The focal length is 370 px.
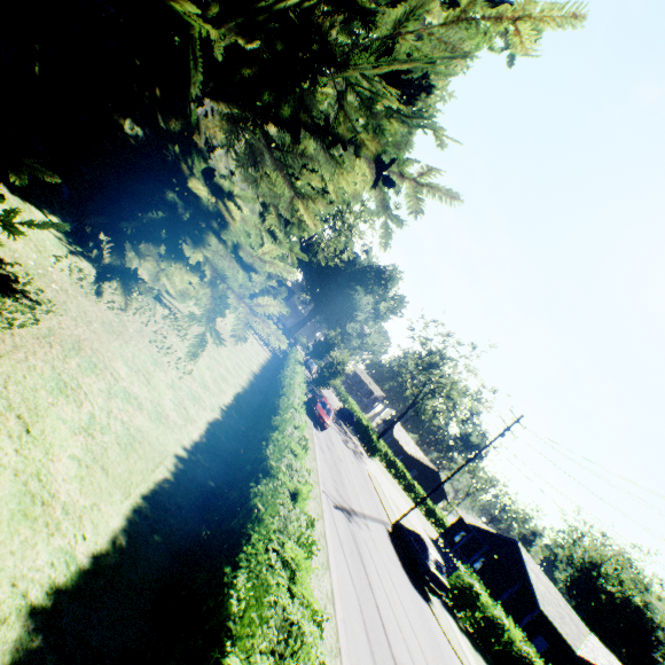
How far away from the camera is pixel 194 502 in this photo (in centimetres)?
706

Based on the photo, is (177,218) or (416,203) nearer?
(177,218)

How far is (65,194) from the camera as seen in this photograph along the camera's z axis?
12.6 metres

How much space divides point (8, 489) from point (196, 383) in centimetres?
754

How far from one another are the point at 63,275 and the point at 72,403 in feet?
14.3

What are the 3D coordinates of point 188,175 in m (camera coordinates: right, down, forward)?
(-1.96, -2.12, 4.87)

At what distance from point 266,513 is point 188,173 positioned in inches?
186

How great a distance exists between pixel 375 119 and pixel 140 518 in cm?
666

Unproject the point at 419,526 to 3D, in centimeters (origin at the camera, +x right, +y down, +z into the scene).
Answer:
(947, 2147, 4129)

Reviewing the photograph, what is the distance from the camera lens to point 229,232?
496 centimetres

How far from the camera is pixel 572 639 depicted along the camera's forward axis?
2840 cm

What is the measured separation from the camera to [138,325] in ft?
35.0

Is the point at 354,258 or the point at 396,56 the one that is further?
the point at 354,258

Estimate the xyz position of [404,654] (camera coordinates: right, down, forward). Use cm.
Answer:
(211, 958, 1119)

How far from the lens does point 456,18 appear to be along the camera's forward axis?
364cm

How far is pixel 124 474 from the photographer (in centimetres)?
589

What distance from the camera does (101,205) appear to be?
199 inches

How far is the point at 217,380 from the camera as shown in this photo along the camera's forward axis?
13.7 m

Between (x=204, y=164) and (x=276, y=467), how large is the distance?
5.24 metres

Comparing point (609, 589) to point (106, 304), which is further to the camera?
point (609, 589)

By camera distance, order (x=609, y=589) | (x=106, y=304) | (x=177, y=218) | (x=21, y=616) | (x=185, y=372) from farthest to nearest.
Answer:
(x=609, y=589) > (x=185, y=372) > (x=106, y=304) > (x=177, y=218) > (x=21, y=616)

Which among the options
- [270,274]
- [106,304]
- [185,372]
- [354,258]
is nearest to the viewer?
[270,274]

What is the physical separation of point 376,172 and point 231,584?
17.3 ft
